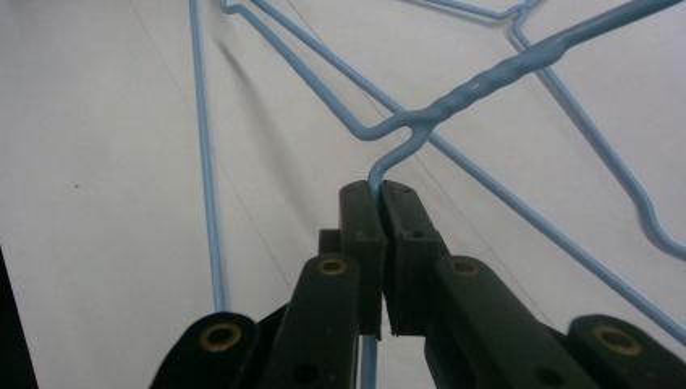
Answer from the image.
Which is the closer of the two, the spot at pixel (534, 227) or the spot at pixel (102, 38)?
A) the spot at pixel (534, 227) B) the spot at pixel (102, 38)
A
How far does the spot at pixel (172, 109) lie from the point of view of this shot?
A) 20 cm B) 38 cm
A
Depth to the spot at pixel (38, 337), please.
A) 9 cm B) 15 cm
B
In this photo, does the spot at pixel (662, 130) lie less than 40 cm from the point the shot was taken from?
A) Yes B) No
A
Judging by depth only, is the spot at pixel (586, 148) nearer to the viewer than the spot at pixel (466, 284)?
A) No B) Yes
A
